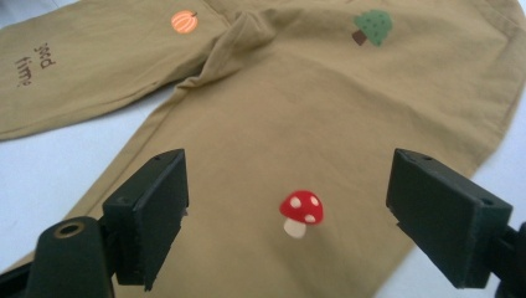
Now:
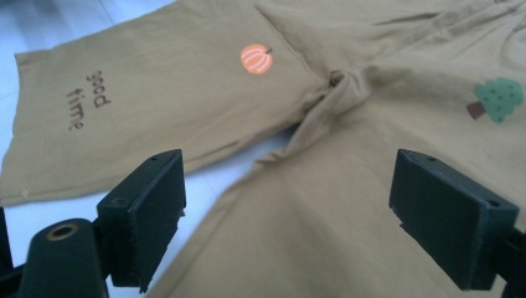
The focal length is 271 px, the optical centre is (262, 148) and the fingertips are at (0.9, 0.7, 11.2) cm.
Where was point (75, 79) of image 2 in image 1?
[24, 50]
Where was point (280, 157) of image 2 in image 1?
[196, 81]
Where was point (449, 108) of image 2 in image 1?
[339, 39]
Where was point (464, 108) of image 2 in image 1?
[350, 37]
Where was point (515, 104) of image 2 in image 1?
[387, 29]
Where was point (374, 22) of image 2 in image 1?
out of view
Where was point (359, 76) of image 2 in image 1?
[258, 15]
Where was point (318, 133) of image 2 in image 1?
[230, 64]
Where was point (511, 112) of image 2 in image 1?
[386, 36]
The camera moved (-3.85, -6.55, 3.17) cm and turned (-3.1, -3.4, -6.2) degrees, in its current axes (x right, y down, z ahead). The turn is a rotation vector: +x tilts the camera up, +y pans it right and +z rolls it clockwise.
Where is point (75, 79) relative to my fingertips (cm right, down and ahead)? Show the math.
Same point in image 1: (24, 50)
Lens distortion: small
With the camera's turn undone = (24, 50) rotated by (3.1, 3.4, 6.2) degrees = (58, 14)
Parallax in y = 14 - 79 = -65 px
Pixels from centre = 14 - 148 = -134 px
Depth = (focal length · move down - pixels from centre · move ahead) / parallax = (271 · (-6.55) - (-134) · 3.17) / (-65) = (-1775.05 - (-424.78)) / (-65) = -1350.27 / (-65) = 20.8 cm
Right of the camera ≈ -14.5 cm
Down from the camera ≈ -5.4 cm
From the fingertips = (right, down, depth) - fingertips = (-14.5, -5.4, 20.8) - (0.9, 0.7, 11.2) = (-15.4, -6.1, 9.6) cm
If I closed now, would that point be between the fingertips? no
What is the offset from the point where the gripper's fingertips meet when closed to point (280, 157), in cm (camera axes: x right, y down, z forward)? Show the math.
Same point in image 1: (196, 81)
Lens distortion: small
With the camera's turn undone = (196, 81) rotated by (3.1, 3.4, 6.2) degrees = (220, 60)
Parallax in y = 60 - 157 = -97 px
Pixels from centre = 60 - 148 = -88 px
Depth = (focal length · move down - pixels from centre · move ahead) / parallax = (271 · (-6.55) - (-88) · 3.17) / (-97) = (-1775.05 - (-278.96)) / (-97) = -1496.09 / (-97) = 15.4 cm
Right of the camera = (x - centre x) · depth / focal length = (280 - 262) · 15.4 / 271 = 1.0 cm
Down from the camera = (y - centre y) · depth / focal length = (157 - 148) · 15.4 / 271 = 0.5 cm
From the fingertips = (right, down, depth) - fingertips = (1.0, 0.5, 15.4) - (0.9, 0.7, 11.2) = (0.1, -0.2, 4.2) cm
If I closed now, would that point be between the fingertips? no
